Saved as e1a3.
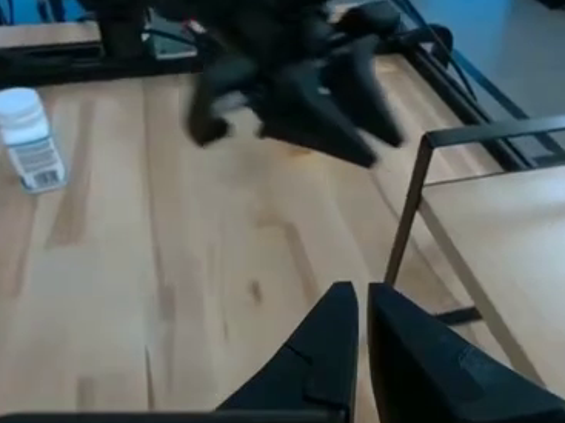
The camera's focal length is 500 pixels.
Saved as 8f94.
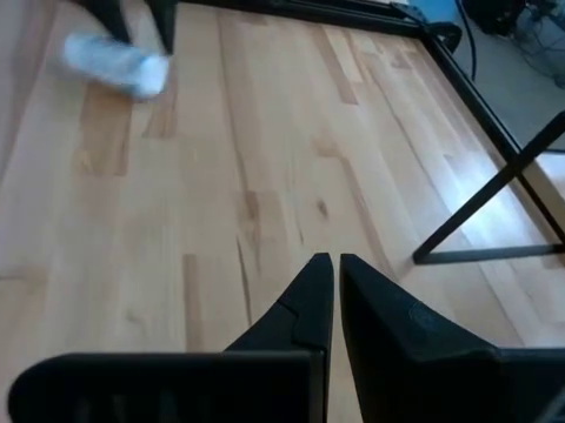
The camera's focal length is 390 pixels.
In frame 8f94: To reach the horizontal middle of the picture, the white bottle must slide right.
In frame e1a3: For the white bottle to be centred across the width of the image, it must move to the right.
